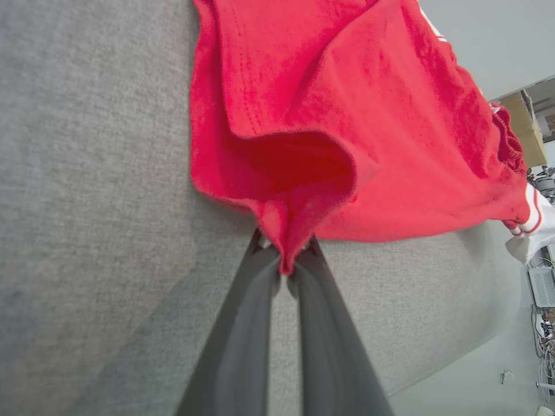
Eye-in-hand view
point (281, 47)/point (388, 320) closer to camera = point (281, 47)
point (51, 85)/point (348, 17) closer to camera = point (51, 85)
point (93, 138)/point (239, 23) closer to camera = point (93, 138)
